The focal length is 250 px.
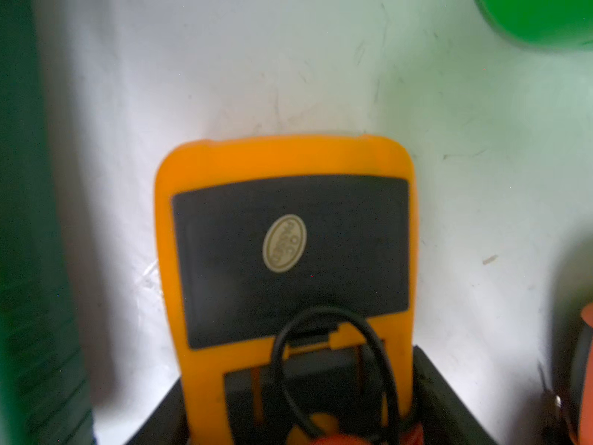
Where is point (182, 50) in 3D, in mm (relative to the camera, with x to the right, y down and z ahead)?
(-35, -50, 80)

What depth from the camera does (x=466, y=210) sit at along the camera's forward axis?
0.102 metres

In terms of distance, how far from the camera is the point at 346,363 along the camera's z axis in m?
0.067

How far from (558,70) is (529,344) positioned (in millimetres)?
120

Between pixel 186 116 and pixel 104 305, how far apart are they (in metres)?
0.067

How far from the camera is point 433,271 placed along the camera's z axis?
106 millimetres

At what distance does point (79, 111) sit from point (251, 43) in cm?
5.6

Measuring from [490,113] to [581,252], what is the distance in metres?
0.084

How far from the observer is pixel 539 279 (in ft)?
0.373

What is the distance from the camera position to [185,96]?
0.269 feet

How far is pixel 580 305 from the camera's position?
0.120 metres

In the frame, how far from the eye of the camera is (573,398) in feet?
0.355

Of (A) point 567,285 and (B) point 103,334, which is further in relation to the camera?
(A) point 567,285

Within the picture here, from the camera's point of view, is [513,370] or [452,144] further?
[513,370]

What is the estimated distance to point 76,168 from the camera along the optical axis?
82mm

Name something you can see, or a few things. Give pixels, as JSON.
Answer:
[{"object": "yellow multimeter", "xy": [287, 230]}]

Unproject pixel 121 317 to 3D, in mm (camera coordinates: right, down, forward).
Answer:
(-62, 32, 93)

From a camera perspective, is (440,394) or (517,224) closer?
(440,394)
